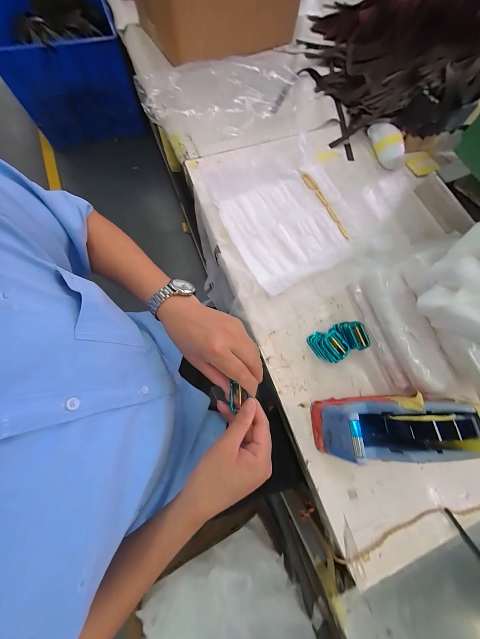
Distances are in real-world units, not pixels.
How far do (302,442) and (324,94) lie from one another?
813 millimetres

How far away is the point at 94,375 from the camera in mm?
211

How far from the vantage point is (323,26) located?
0.666m

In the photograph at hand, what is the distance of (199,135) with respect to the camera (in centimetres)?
50.0

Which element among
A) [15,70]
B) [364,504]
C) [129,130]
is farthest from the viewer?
[129,130]

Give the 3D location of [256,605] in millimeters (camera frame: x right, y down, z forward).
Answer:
(42, 726, 551)

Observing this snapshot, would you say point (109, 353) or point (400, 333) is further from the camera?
point (400, 333)

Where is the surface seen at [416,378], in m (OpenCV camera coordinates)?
(0.260, 0.088, 0.322)

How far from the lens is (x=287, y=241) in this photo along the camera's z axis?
16.89 inches

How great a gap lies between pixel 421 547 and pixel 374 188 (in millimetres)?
652

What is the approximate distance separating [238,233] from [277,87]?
1.378ft

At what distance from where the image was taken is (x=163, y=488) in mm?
355

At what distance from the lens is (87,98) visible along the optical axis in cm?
131.9

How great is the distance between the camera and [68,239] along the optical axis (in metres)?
0.288

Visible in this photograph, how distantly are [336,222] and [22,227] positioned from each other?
19.39 inches

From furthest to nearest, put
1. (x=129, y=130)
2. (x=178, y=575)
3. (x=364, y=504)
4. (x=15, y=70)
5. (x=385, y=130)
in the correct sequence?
(x=129, y=130) > (x=15, y=70) > (x=178, y=575) > (x=385, y=130) > (x=364, y=504)

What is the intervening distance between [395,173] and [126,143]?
171.5 centimetres

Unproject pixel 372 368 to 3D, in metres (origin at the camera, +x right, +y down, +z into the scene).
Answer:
(0.224, 0.083, 0.369)

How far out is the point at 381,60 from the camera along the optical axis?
574 mm

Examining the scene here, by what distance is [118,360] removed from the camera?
23.9cm

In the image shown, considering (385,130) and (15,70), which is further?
(15,70)

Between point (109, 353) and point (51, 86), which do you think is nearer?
point (109, 353)

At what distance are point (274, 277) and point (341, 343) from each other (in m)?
0.159
